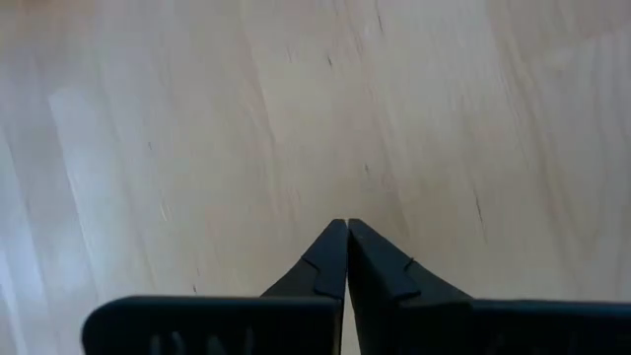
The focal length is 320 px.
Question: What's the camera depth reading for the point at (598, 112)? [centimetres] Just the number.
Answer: 10

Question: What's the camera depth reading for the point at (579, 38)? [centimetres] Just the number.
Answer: 10

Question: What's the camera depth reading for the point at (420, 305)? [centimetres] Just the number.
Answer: 5

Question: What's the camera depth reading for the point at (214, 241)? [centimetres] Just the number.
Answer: 16

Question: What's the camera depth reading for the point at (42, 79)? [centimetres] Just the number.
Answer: 19

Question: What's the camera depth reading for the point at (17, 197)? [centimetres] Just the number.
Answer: 21

